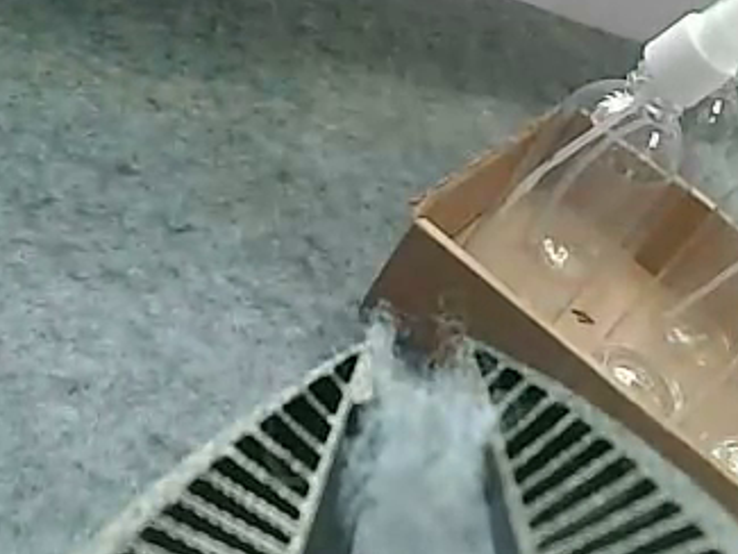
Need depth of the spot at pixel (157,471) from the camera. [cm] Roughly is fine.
26cm

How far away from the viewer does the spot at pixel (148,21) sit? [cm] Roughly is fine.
40cm

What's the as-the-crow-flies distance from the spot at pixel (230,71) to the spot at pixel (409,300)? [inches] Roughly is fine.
5in

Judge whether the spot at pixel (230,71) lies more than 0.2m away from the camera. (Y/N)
Y

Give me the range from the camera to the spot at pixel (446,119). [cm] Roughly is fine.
45cm

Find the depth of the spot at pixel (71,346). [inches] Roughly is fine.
11in

